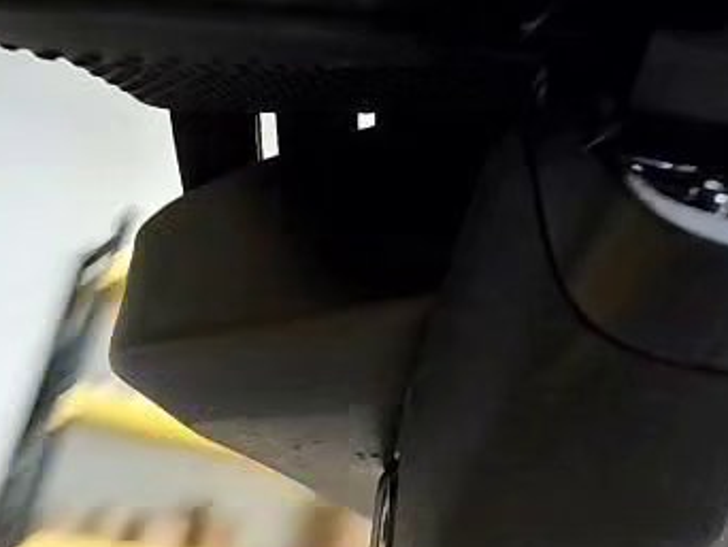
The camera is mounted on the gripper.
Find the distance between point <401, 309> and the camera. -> 8.4 cm
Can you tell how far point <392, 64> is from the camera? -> 6.3 cm
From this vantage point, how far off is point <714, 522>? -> 7.2 cm
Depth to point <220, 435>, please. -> 10.6 cm
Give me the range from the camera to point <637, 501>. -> 7.2 cm
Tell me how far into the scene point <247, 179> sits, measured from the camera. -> 9.9 cm
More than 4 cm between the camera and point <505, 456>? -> yes
